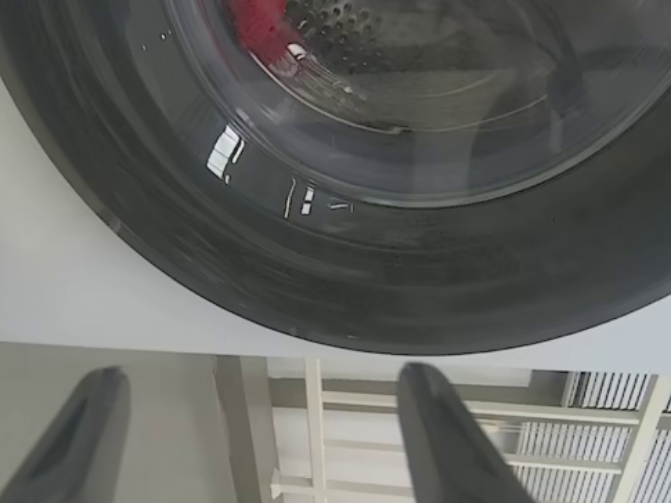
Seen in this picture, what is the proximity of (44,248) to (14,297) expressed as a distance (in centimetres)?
6.8

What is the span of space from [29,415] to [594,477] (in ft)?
4.744

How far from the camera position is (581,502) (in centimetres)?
179.0

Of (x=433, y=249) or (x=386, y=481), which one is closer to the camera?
(x=433, y=249)

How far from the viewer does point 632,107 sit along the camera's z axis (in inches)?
16.10

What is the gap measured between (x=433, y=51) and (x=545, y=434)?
1472 millimetres

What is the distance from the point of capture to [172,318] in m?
0.540

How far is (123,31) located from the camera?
38.4 centimetres

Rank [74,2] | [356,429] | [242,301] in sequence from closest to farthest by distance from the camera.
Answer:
[74,2], [242,301], [356,429]

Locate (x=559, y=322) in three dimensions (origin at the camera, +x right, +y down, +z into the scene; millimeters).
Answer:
(141, 47, 440)

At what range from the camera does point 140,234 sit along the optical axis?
17.11 inches

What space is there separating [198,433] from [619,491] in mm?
1052

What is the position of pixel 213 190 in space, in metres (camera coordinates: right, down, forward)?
(-0.076, -0.038, 0.426)

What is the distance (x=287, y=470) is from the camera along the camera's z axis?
201.6cm

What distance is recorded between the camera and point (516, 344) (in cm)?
45.3

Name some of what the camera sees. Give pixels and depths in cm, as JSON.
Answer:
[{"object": "door", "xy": [67, 140], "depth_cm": 40.7}]

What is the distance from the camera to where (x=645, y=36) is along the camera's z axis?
404mm

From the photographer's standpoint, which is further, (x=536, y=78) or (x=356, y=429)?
(x=356, y=429)
